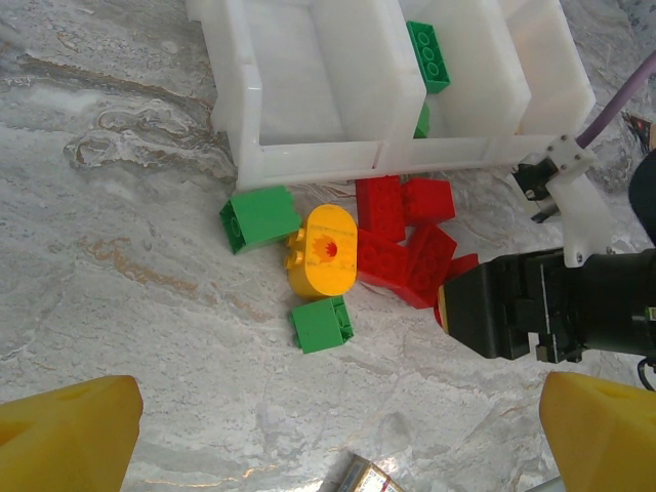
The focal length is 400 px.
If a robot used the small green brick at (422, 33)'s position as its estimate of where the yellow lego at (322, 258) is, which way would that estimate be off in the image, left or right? right
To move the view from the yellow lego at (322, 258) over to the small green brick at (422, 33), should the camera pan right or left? right
